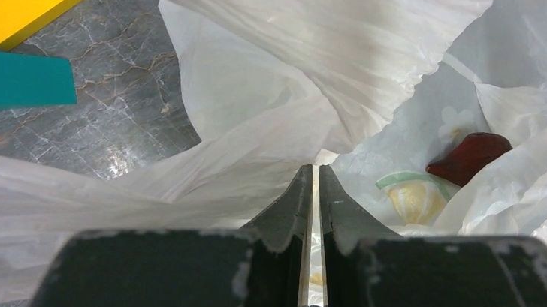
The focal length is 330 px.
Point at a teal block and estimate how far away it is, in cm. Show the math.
Pixel: (34, 79)
Endpoints: (36, 56), (36, 106)
Size in pixels = 106 - 56 = 50 px
Actual size ~ 2.6 cm
Depth = focal length * actual size / size in pixels = 330 * 2.6 / 50 = 17.2 cm
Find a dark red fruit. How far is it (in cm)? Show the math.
Pixel: (484, 146)
Endpoints: (442, 178), (499, 135)
Size in pixels = sqrt((499 - 442)**2 + (178 - 135)**2) = 71 px
Actual size ~ 5.9 cm
Depth = focal length * actual size / size in pixels = 330 * 5.9 / 71 = 27.4 cm
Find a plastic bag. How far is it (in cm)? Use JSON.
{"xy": [335, 68], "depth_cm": 17.2}
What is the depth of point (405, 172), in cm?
26.1
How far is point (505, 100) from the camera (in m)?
0.29
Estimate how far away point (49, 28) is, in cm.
17.7
